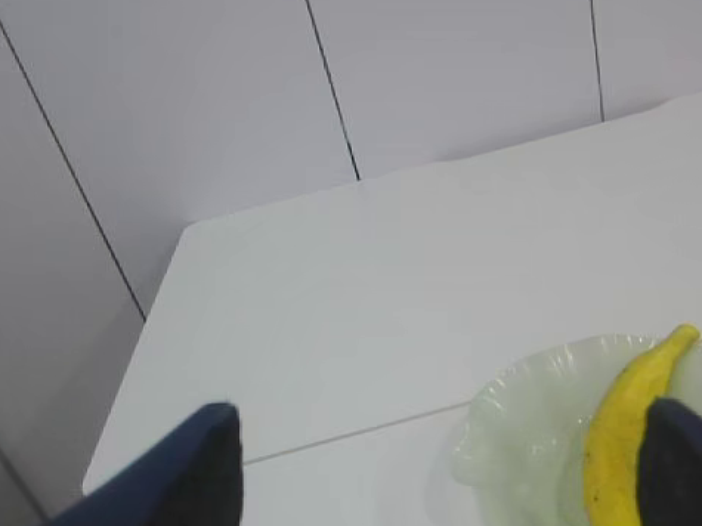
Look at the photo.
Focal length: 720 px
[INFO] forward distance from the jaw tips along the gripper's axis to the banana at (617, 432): 0.311 m
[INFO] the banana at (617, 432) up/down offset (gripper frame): 0.207 m down
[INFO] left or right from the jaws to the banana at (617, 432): right
